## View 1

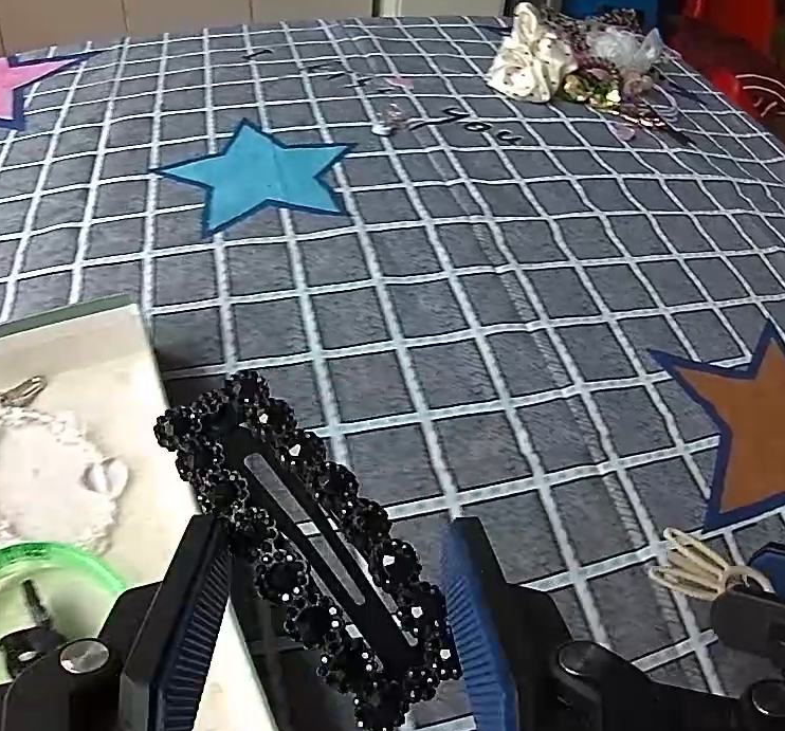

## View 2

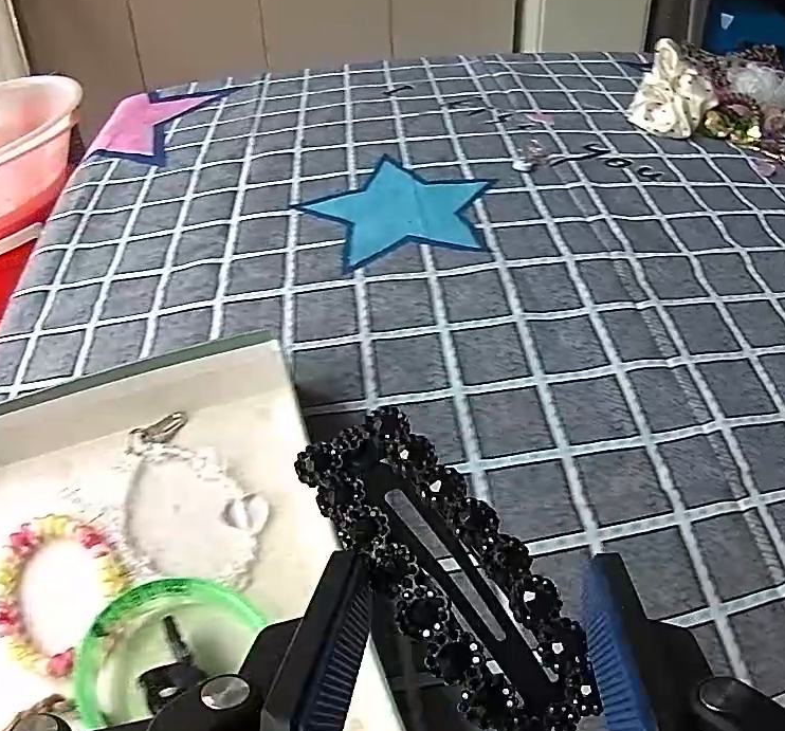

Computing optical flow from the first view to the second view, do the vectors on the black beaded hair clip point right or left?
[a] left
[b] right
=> [b] right
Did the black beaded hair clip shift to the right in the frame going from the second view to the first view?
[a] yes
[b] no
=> [b] no
